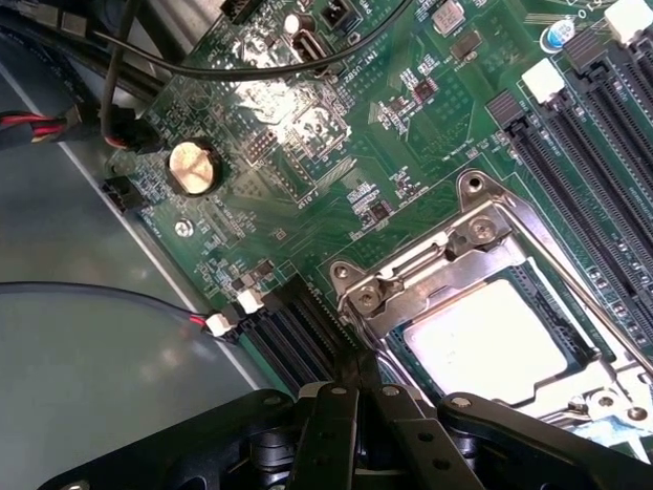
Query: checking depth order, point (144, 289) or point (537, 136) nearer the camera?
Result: point (537, 136)
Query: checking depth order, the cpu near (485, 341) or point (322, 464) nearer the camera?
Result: point (322, 464)
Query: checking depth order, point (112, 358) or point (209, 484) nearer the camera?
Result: point (209, 484)
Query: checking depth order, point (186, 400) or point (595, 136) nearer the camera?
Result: point (595, 136)
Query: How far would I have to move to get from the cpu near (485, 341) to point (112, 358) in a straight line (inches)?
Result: 5.1 in
